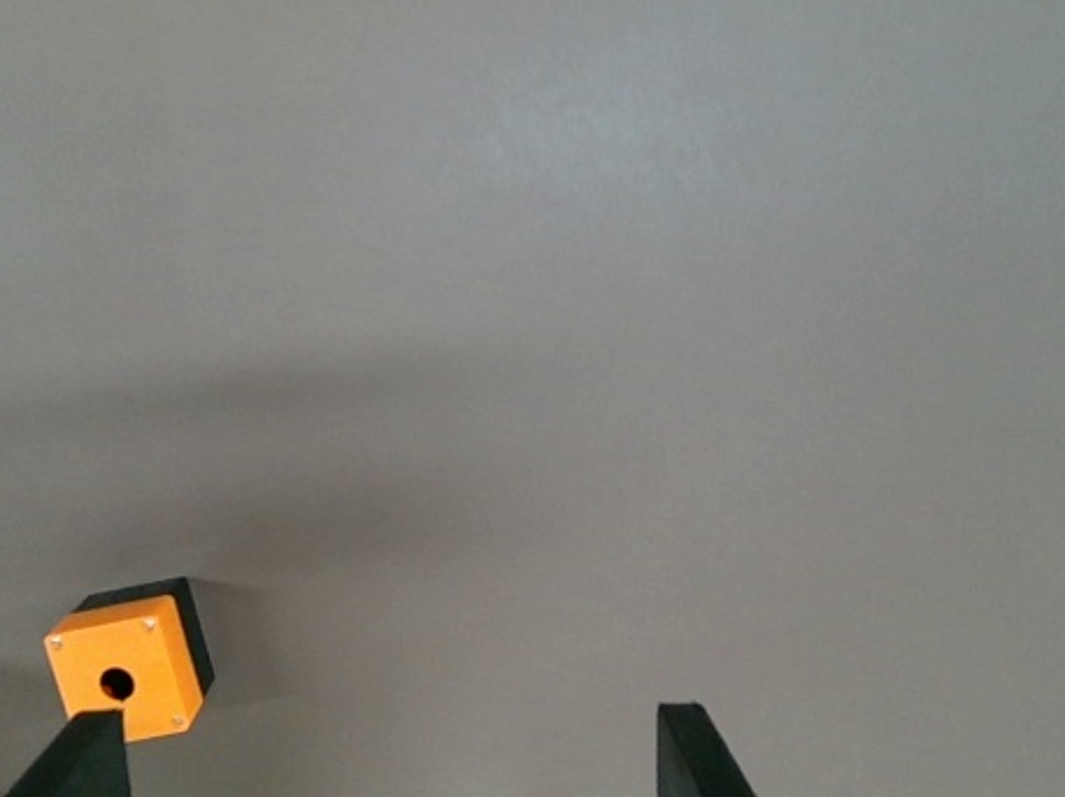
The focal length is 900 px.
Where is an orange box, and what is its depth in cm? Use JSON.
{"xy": [129, 654], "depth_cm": 53.6}
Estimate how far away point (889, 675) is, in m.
0.599
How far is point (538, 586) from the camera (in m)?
0.591
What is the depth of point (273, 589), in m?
0.594
